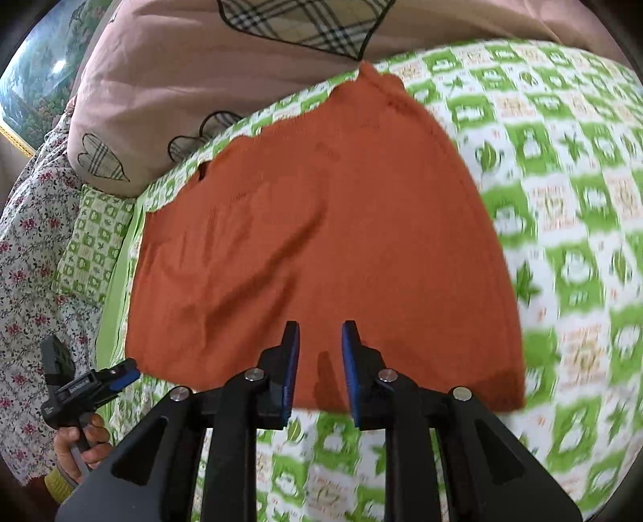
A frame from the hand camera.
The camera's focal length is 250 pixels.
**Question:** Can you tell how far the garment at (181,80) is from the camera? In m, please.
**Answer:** 0.236 metres

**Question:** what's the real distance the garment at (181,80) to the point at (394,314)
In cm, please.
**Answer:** 39.4 centimetres

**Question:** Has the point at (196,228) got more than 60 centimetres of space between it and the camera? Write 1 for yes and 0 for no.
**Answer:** 0

